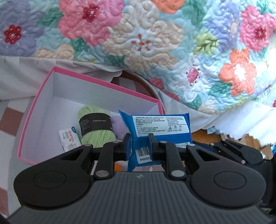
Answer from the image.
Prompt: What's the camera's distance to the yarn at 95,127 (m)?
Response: 0.248 meters

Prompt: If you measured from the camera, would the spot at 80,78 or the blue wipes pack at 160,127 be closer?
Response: The blue wipes pack at 160,127

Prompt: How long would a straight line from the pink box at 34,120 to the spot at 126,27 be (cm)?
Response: 24.8 centimeters

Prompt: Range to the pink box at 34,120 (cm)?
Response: 18.1 centimeters

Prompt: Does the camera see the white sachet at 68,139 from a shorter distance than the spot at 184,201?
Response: No

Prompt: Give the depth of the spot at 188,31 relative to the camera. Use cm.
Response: 20.9 centimeters

